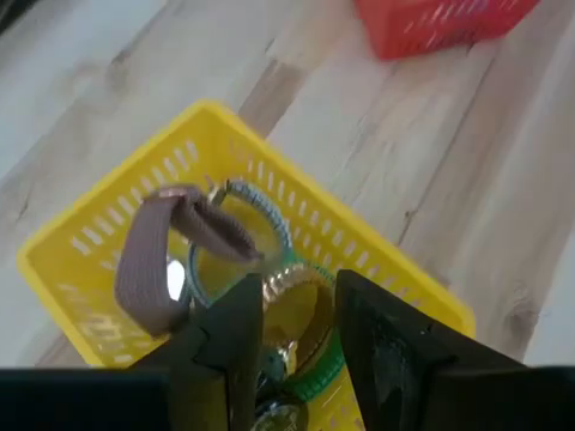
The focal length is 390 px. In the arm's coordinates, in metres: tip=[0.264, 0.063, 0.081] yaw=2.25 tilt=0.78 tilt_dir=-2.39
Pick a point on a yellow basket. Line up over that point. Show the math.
Yellow basket: at (207, 147)
Going straight down, the gripper lands at: (302, 321)
Gap right in the picture ≈ -0.045 m
Gap up in the picture ≈ 0.088 m
Picture right, in the arm's axes = (cos(yaw), sin(yaw)) = (cos(2.25), sin(2.25)) = (-0.628, 0.778)
Picture up, in the arm's axes = (-sin(yaw), cos(yaw)) = (-0.778, -0.628)
Move = gap right × picture right + gap up × picture up = -0.045 × (-0.628, 0.778) + 0.088 × (-0.778, -0.628) = (-0.040, -0.090) m
Goal = tip + move = (0.264, 0.063) + (-0.040, -0.090) = (0.224, -0.027) m
Length of the move = √((-0.040)² + (-0.090)²) = 0.098 m
Lined up before moving (within 0.02 m)? 0.098 ≥ 0.02, so no
